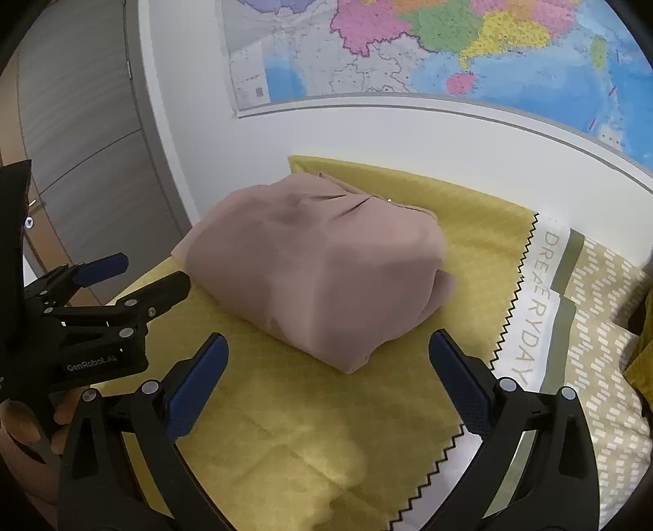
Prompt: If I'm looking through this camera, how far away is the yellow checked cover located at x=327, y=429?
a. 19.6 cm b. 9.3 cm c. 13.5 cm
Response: c

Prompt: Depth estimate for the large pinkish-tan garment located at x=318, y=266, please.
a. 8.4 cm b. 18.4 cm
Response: b

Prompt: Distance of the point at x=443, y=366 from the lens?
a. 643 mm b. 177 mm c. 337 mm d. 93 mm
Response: d

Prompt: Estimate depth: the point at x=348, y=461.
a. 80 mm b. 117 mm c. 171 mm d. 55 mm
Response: b

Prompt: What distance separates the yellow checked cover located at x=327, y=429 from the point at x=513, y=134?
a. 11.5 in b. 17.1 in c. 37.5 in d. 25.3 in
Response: a

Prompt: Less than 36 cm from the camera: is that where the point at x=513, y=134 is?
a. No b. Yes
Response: b

